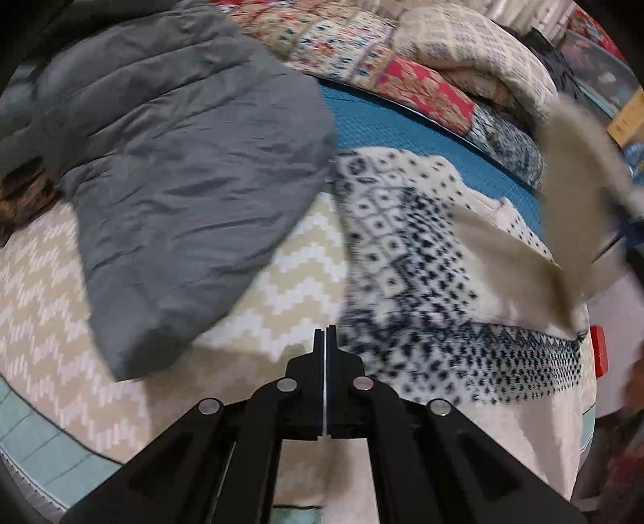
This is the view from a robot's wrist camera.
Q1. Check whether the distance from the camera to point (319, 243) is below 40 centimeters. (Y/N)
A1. Y.

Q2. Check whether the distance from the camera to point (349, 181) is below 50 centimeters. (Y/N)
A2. Y.

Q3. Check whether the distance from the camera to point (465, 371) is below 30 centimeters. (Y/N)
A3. Y.

